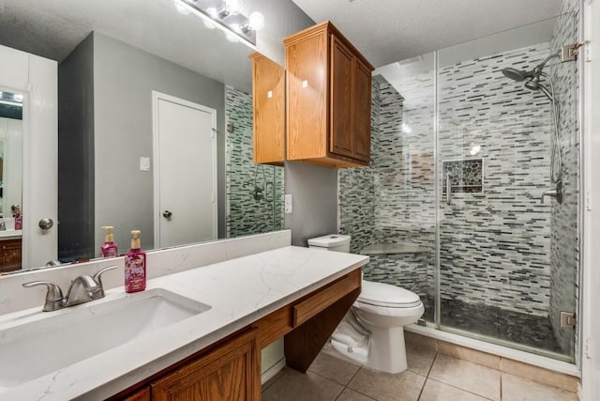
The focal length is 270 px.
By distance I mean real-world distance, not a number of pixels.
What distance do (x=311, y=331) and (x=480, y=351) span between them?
47.7 inches

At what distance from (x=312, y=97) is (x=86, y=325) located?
1526 mm

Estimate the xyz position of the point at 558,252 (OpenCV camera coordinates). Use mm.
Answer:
(1860, 371, 1974)

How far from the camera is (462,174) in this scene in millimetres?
2445

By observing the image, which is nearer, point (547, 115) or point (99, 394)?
point (99, 394)

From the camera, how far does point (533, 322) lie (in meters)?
2.15

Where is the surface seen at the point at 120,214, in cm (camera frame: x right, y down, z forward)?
(-67, 5, 102)

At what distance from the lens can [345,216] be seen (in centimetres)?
254

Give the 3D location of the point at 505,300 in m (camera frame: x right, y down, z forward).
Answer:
(1.79, 0.86, 2.38)

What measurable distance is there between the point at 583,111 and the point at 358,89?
1276 mm

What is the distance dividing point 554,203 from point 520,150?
1.66 feet

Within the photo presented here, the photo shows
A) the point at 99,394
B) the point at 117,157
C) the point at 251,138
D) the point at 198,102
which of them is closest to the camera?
the point at 99,394

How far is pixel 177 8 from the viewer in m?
1.22

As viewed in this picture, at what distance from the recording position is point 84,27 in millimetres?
955

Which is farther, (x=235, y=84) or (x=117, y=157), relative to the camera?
(x=235, y=84)

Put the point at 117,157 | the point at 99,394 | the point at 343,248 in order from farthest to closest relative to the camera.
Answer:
the point at 343,248
the point at 117,157
the point at 99,394

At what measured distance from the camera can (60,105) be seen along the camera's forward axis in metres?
0.88

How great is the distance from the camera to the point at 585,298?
149 centimetres

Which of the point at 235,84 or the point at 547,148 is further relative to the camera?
the point at 547,148

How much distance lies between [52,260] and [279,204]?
44.8 inches

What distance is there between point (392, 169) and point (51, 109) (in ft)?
8.36

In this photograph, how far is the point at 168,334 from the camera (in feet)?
2.09

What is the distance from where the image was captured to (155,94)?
1.13 meters
